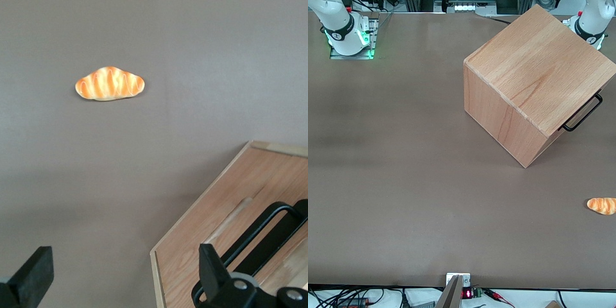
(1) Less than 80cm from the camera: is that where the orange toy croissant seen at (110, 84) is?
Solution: Yes
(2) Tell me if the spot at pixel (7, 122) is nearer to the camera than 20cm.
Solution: No
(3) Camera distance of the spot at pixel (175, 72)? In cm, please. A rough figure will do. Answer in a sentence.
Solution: Its depth is about 52cm.
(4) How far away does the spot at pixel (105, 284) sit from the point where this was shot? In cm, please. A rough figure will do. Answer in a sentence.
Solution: Its depth is about 56cm.
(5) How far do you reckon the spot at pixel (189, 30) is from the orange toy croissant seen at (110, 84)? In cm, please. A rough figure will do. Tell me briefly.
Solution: Around 20cm.
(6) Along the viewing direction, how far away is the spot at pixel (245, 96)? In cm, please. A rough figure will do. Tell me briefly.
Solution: Looks like 54cm.
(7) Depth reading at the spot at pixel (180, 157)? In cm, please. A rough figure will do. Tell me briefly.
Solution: Roughly 54cm.
